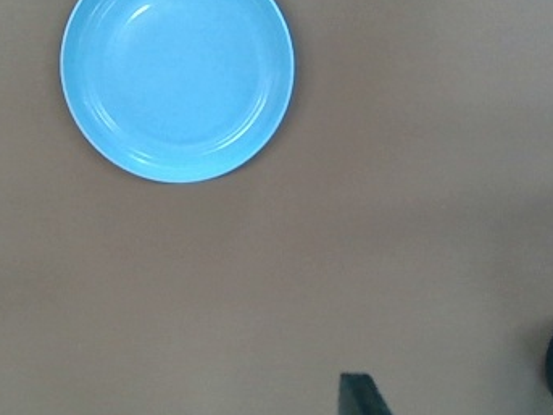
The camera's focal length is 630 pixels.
Wrist camera view: which way, up or down, to aim the gripper at the blue plate at (x=178, y=65)?
Up.
Forward distance along the tool axis, fingertips to the blue plate at (x=178, y=65)? Give it in centimeters. Round it.
40 centimeters.
